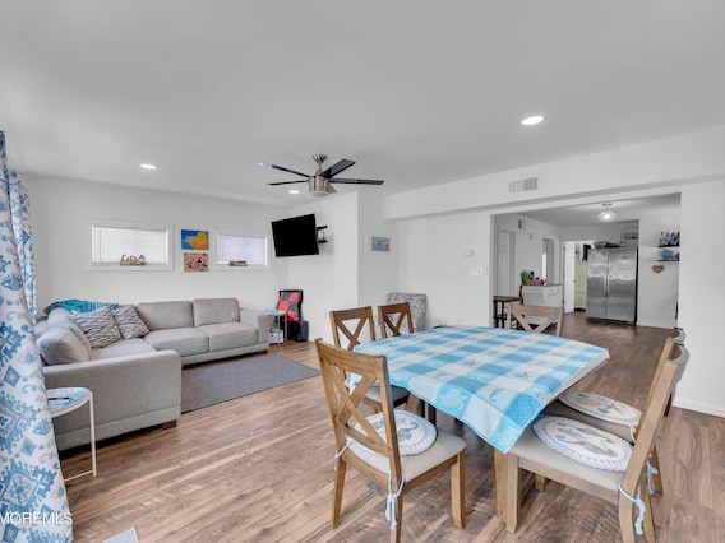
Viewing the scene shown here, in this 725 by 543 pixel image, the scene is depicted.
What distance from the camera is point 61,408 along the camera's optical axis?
5.94 feet

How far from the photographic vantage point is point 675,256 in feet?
21.4

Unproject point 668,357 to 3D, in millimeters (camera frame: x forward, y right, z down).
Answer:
(1359, 1221, 344)

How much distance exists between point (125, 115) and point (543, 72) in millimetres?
2926

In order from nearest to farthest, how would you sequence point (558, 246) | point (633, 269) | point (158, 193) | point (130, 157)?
point (130, 157) < point (158, 193) < point (633, 269) < point (558, 246)

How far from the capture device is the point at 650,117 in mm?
2567

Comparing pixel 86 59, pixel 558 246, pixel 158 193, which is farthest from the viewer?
pixel 558 246

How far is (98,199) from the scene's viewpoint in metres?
4.50

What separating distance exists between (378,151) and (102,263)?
4128 millimetres

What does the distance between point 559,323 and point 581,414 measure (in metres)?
1.07

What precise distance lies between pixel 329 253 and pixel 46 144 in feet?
11.7

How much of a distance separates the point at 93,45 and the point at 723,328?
505 centimetres

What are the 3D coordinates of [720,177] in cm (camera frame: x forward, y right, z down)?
(292, 306, -80)

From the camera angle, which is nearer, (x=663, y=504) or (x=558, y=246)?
(x=663, y=504)

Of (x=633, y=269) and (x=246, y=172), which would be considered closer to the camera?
(x=246, y=172)

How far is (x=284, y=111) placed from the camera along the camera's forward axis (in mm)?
2451

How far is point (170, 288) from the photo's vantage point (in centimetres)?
509

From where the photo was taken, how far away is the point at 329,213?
550cm

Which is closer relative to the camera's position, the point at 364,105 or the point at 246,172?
the point at 364,105

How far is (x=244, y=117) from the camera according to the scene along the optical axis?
2552 millimetres

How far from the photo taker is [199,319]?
4.99m

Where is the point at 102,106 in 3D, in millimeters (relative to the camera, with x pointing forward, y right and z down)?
(2357, -1881, -1196)

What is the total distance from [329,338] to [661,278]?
22.1 feet
